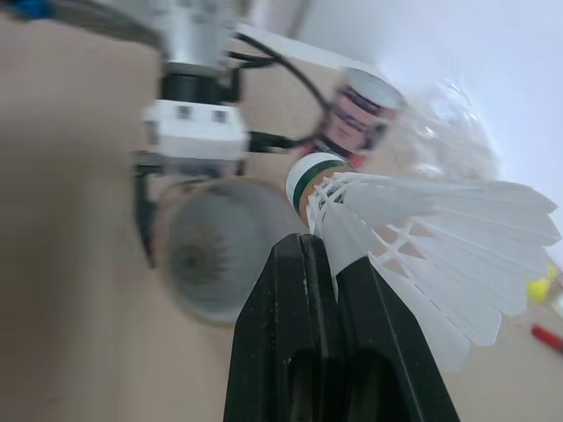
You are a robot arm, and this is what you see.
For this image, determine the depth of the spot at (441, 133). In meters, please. About 0.544 meters from the camera.
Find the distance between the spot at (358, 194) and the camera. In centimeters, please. Roughly 10.1 centimeters.
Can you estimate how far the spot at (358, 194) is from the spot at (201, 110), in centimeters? Best guess: 12.6 centimeters.
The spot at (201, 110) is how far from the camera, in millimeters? About 194 millimeters from the camera.
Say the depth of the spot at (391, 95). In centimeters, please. The depth is 31.6 centimeters.
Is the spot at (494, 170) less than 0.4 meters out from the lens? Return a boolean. False
